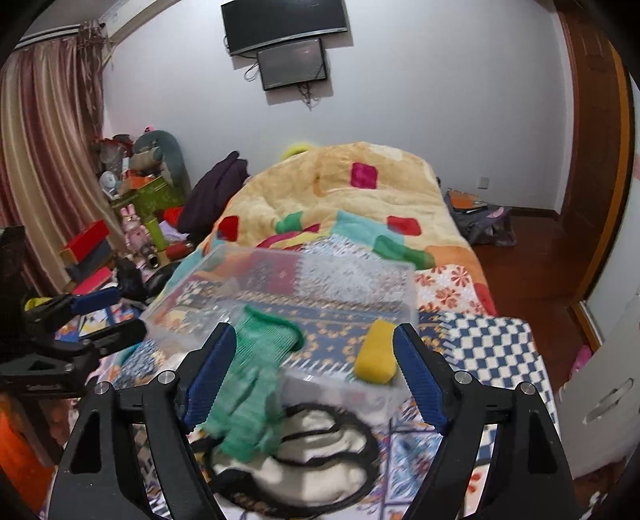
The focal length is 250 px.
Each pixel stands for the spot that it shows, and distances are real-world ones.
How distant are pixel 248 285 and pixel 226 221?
1.556ft

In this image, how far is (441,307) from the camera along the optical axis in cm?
32.1

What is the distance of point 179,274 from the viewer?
677 millimetres

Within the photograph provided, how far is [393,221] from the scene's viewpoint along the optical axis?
60.9 cm

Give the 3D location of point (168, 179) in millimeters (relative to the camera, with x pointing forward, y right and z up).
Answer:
(1515, -1065, 632)

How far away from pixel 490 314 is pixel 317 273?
32.2cm

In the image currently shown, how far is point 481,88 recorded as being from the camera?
3.249 ft

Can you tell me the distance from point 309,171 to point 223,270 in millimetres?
543

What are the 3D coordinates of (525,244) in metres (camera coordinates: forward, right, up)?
(1.207, 1.433, 0.146)

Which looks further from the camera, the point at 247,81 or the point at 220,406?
the point at 247,81

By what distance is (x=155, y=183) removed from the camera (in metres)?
1.418

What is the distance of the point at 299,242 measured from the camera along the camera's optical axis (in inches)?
17.97

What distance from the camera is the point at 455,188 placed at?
1490 millimetres

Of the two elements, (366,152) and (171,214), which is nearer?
(366,152)

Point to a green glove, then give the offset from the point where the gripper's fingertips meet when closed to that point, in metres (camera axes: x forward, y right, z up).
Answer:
[256, 360], offset (0.027, -0.039, -0.028)

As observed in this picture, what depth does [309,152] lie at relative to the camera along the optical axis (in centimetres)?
80.9

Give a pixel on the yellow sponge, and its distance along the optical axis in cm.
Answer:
(376, 352), 21.8 cm

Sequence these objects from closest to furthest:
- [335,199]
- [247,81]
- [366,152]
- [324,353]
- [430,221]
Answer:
[324,353] < [430,221] < [335,199] < [366,152] < [247,81]

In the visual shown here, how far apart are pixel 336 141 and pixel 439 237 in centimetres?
119.7
